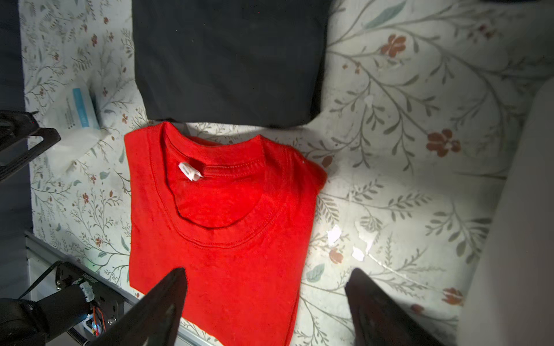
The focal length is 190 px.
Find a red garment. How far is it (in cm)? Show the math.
Position in the image: (228, 226)
Edges: (201, 327), (227, 145)
Apparent size = sqrt((227 - 201)**2 + (327 - 145)**2) = 184 px
Real size ~ 21.5 cm
Depth = focal length * real size / apparent size = 190 * 21.5 / 184 = 22.2 cm
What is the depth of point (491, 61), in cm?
12.5
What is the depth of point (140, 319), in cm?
6.3
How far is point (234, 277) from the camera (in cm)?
21.4
